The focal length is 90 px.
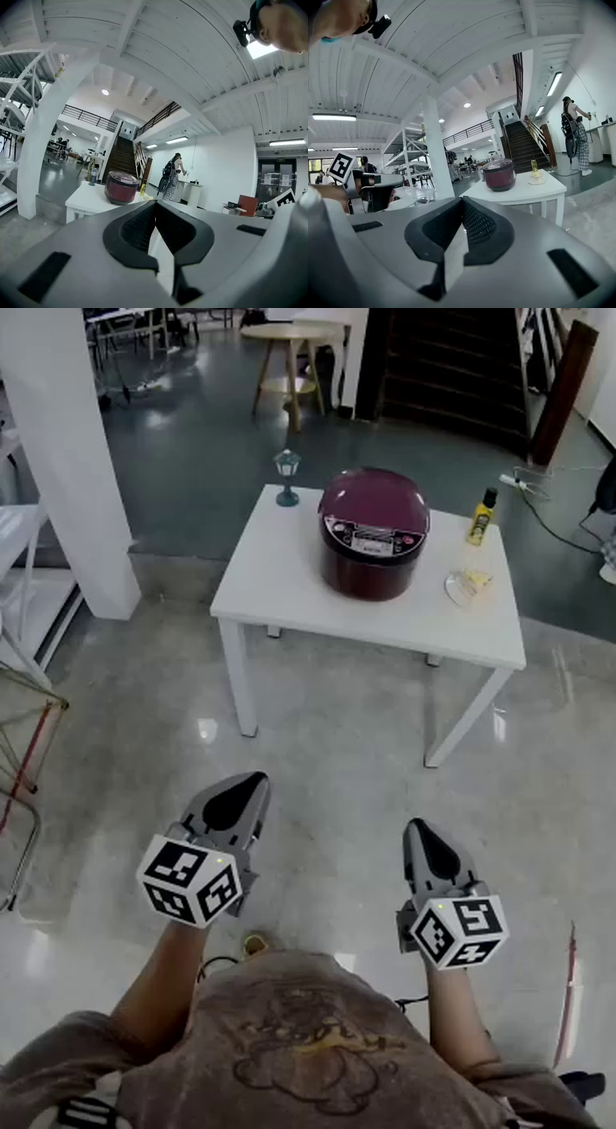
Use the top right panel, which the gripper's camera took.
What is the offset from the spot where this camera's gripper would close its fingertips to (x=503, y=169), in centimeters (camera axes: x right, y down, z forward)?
(29.9, 6.2, 49.4)

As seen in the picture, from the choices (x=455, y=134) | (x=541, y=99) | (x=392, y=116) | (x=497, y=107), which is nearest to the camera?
(x=392, y=116)

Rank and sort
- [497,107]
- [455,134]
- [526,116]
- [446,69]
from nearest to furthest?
1. [446,69]
2. [526,116]
3. [497,107]
4. [455,134]

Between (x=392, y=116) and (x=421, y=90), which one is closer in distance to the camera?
(x=421, y=90)

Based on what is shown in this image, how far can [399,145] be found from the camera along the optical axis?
85.45 inches

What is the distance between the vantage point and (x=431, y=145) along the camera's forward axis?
1.688 metres

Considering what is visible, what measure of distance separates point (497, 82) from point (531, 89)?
17.706 feet

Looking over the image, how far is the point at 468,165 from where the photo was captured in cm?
631.7

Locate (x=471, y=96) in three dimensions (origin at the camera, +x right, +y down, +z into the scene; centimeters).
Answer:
(79.9, -504.1, 713.6)

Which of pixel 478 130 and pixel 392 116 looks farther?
pixel 478 130

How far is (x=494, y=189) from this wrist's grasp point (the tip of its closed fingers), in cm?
63.9

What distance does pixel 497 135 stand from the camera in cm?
287.7

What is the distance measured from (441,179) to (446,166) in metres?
0.272

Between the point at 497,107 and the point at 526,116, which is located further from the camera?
the point at 497,107

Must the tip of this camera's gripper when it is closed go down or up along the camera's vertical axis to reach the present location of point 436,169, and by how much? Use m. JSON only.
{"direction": "down", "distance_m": 0.241}

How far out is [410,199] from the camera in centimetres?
125.4

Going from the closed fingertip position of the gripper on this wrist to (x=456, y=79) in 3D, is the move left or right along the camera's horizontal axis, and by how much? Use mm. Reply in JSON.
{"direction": "left", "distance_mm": 103}

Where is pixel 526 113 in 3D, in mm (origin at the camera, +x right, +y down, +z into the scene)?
(3197, -1982, 3694)

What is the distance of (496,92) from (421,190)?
8.168 meters

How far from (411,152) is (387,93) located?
1.539m

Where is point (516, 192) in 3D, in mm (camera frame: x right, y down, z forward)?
(387, 276, 553)

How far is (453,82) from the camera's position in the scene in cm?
153.8

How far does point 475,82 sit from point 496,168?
7.176 meters

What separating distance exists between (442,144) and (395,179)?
1.659m

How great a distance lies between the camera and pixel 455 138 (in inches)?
337.39

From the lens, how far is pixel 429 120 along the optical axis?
1711 millimetres

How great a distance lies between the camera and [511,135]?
476.6cm
